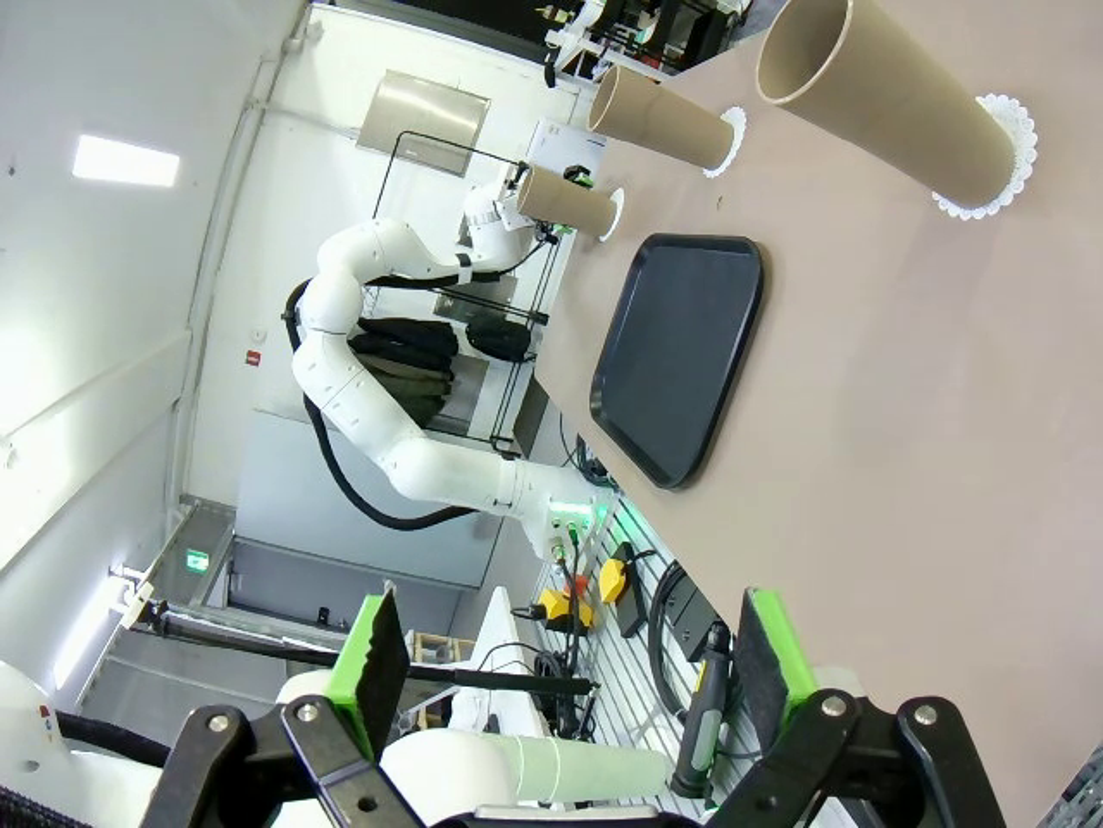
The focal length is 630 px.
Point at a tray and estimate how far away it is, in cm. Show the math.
Location: (678, 356)
Endpoints: (636, 465), (713, 236)
Span in pixels = √((713 - 636)² + (465 - 236)²) = 242 px
Real span ≈ 26.5 cm
Depth = focal length · real span / span in pixels = 630 · 26.5 / 242 = 69.0 cm
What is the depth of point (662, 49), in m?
2.738
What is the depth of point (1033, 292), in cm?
27.1
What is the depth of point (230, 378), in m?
4.040
